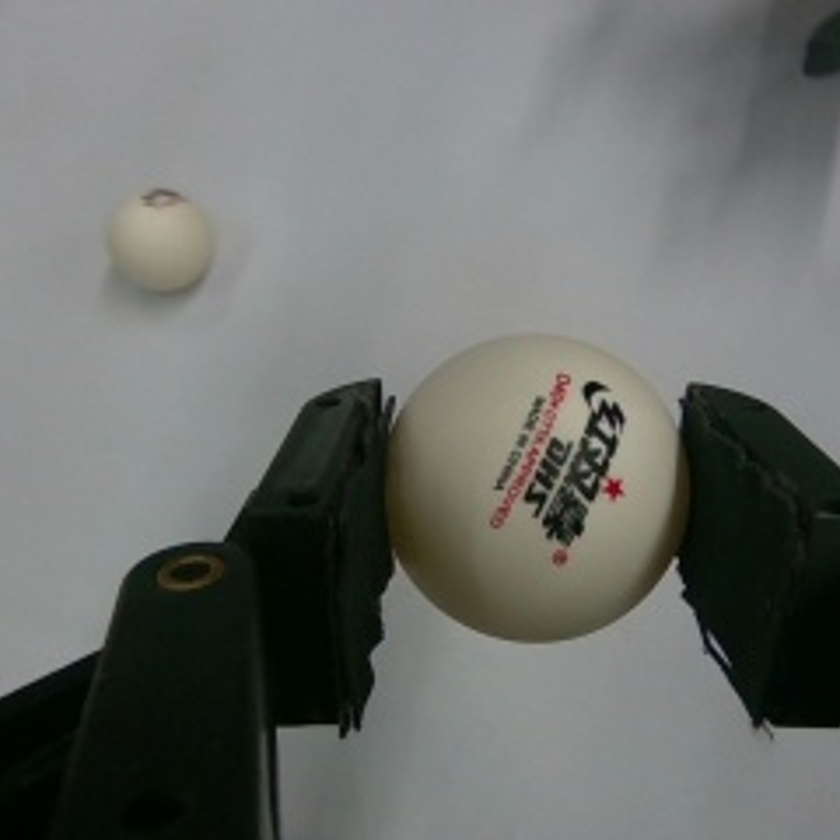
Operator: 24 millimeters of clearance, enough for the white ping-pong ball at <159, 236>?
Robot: No
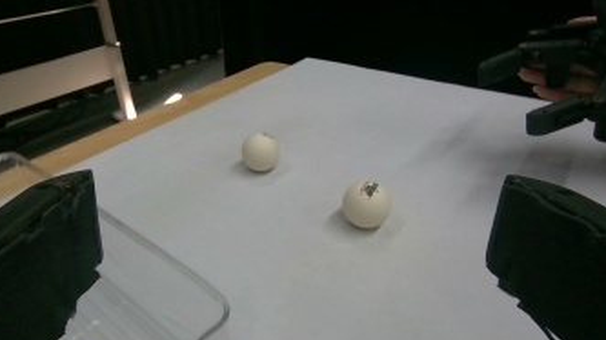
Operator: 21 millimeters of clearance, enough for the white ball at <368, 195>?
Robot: No
